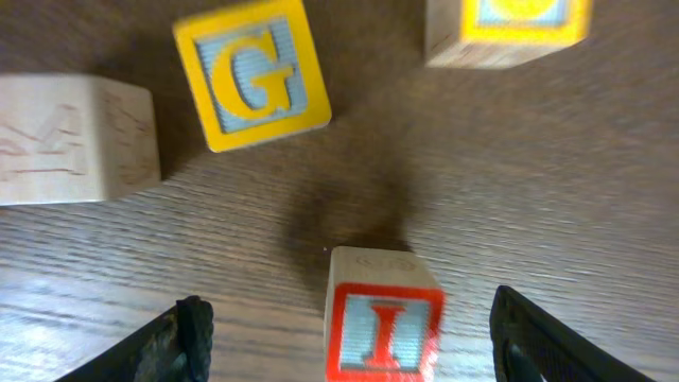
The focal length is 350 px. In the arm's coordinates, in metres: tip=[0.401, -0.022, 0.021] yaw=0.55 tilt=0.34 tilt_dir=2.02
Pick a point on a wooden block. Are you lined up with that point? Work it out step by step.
Wooden block: pixel (385, 297)
Going straight down, the gripper lands at: (336, 313)
Gap right in the picture ≈ 0.014 m
Gap up in the picture ≈ 0.007 m
Picture right, in the arm's axes = (cos(yaw), sin(yaw)) = (cos(0.55), sin(0.55)) = (0.853, 0.523)
Picture up, in the arm's axes = (-sin(yaw), cos(yaw)) = (-0.523, 0.853)
Move = gap right · picture right + gap up · picture up = 0.014 · (0.853, 0.523) + 0.007 · (-0.523, 0.853) = (0.008, 0.013) m
Goal = tip + move = (0.401, -0.022) + (0.008, 0.013) = (0.409, -0.009) m
Length of the move = √(0.008² + 0.013²) = 0.015 m
Lined up (within 0.02 m)? 0.015 < 0.02, so yes
